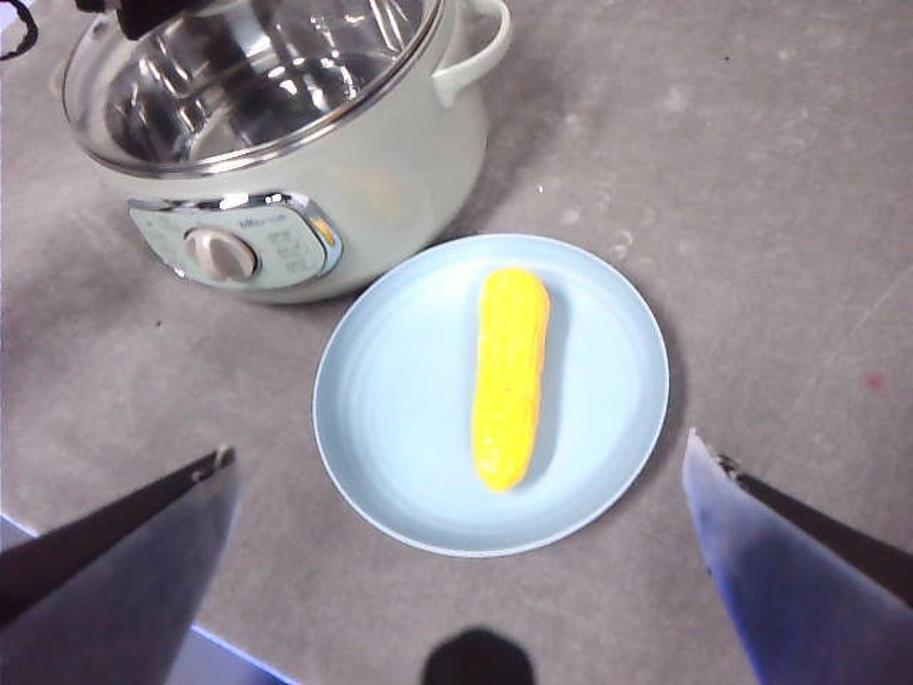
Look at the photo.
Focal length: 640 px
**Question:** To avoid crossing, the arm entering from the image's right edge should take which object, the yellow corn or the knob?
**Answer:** the yellow corn

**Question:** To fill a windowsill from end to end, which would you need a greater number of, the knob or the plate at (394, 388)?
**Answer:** the knob

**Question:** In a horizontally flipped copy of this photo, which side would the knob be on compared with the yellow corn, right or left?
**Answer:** right

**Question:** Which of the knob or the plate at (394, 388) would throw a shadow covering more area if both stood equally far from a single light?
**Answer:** the plate

